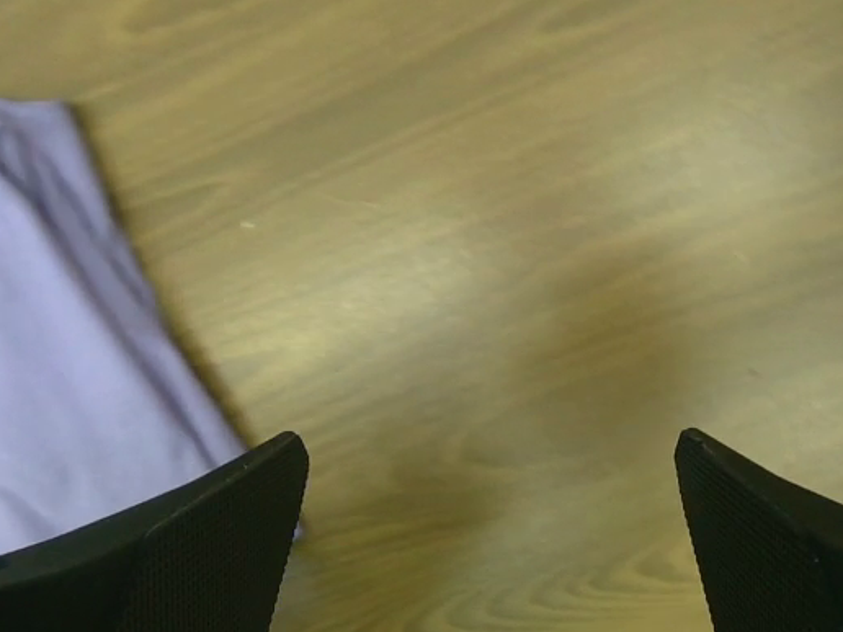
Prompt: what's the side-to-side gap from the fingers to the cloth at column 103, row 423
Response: 16.5 centimeters left

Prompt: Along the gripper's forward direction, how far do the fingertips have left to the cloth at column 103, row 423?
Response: 7.2 centimeters

